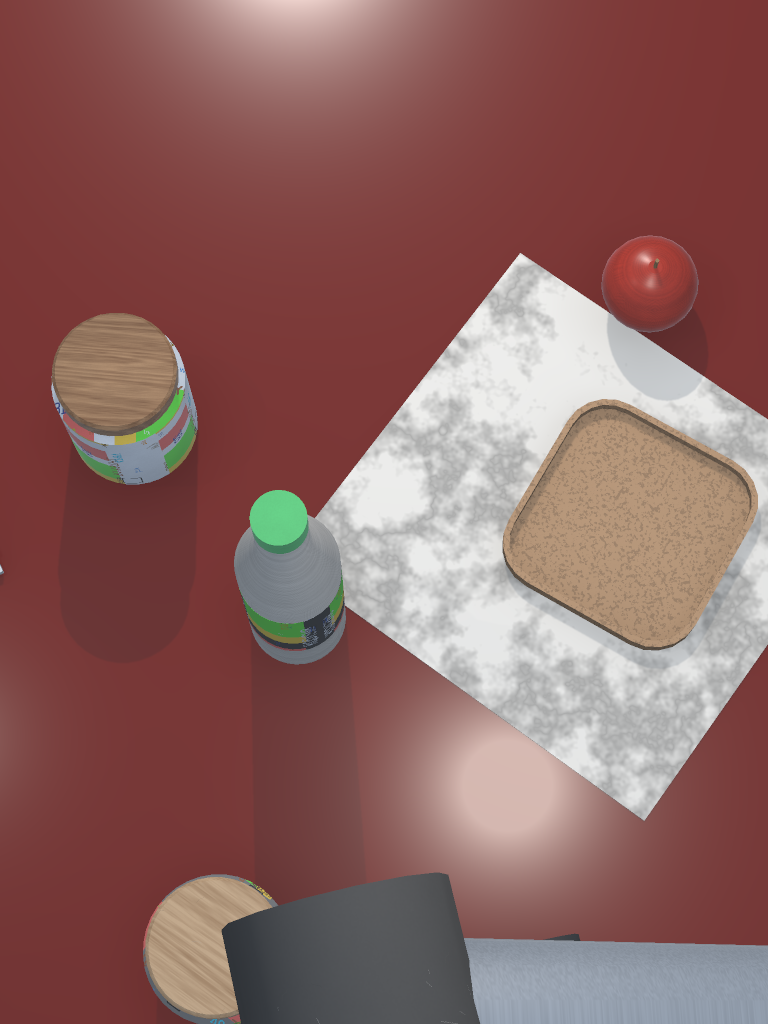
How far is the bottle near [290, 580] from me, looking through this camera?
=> 111.2cm
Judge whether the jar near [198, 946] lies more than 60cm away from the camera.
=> Yes
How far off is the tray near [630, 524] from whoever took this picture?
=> 129.3cm
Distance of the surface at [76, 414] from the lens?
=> 120.4cm
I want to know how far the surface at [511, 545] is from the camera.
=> 129.0cm
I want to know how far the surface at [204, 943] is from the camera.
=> 113.0cm
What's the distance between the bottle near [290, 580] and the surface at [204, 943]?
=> 20.8cm
